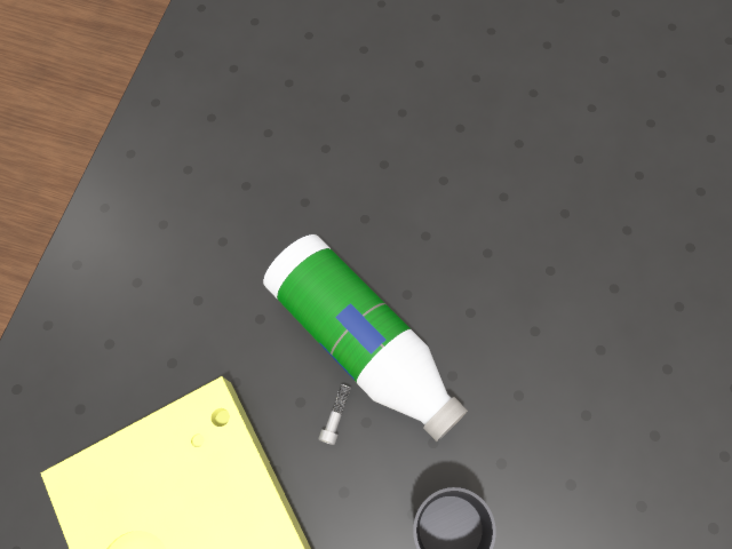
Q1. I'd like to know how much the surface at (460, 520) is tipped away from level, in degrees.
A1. 0 deg

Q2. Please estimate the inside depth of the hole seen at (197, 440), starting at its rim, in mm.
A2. 3 mm

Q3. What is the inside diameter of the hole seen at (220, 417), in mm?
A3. 13 mm

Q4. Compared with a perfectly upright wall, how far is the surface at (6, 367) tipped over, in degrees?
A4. 90 deg

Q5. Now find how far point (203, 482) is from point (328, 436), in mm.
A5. 88 mm

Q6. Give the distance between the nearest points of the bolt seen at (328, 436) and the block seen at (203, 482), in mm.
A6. 38 mm

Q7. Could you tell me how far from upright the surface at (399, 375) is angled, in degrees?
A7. 66 deg

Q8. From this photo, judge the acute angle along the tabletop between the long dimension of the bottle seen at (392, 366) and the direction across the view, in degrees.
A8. 47 deg

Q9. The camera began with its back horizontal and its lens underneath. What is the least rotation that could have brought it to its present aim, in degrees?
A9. 19 deg

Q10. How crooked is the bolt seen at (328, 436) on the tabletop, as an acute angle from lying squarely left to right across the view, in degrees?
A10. 71 deg

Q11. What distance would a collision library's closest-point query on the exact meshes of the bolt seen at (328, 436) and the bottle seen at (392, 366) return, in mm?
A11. 9 mm

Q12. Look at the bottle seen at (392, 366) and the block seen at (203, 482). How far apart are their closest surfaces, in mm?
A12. 64 mm

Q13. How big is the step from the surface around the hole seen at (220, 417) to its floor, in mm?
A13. 12 mm

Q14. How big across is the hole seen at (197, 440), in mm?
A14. 9 mm

